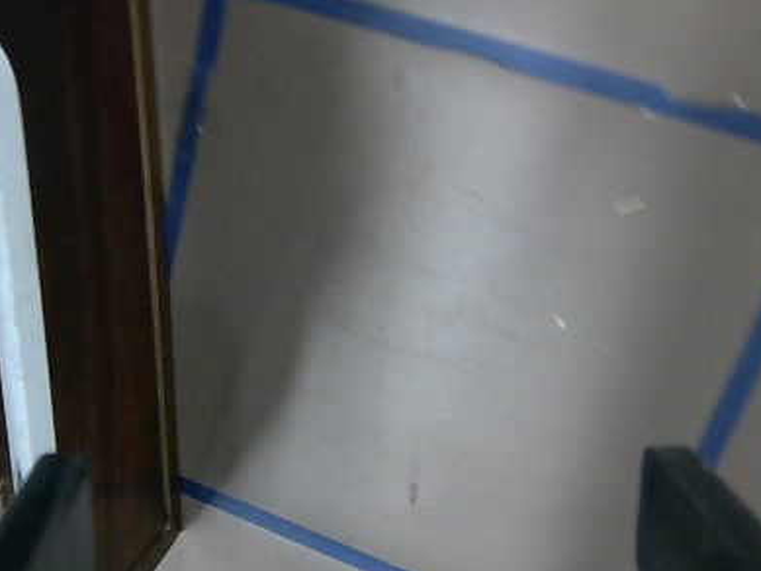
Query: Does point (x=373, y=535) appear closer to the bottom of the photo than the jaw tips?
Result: yes
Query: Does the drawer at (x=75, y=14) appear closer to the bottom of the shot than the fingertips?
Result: no
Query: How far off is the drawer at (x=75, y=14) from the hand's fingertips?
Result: approx. 0.224 m
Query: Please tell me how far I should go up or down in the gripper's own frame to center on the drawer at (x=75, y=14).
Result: up 0.084 m
